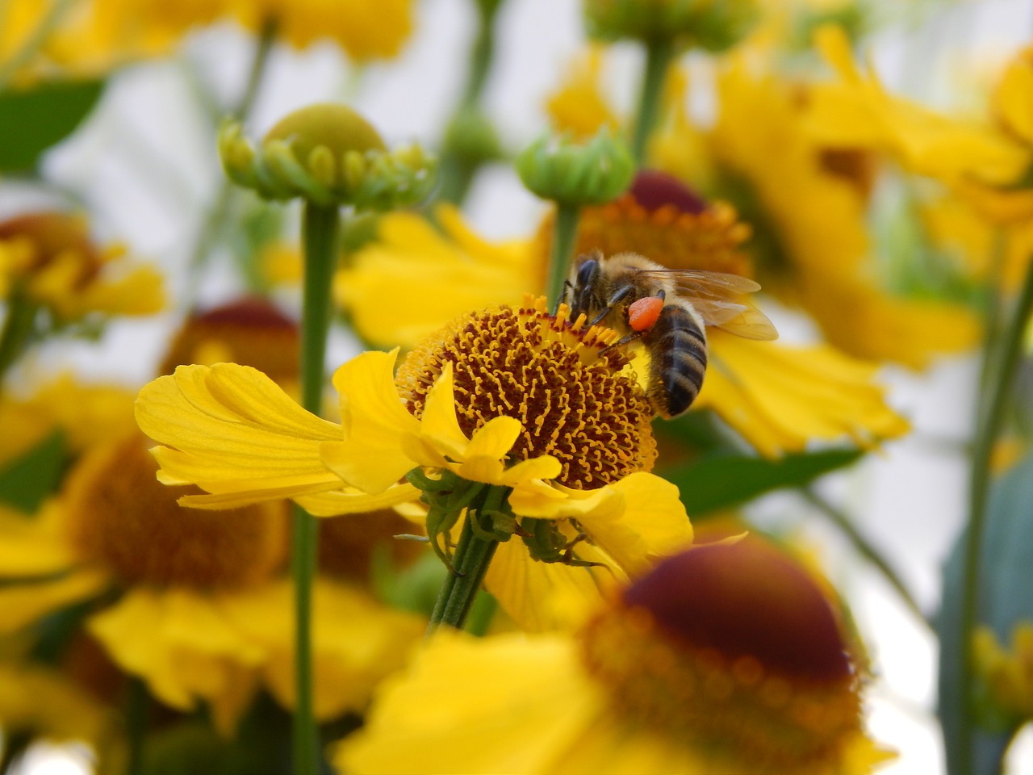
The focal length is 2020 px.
[request] What is the true 3D distance from the flower disc floret @ (x=541, y=390) to the honey bee @ (x=665, y=317)?
(1) 22 mm
(2) 10 mm
(3) 46 mm
[reply] 1
[request] Determine the length of the honey bee.
[reply] 14 mm
[request] Please estimate the real-world length of the green flower bud @ (x=327, y=162), taking its longest visible dimension.
[reply] 13 mm
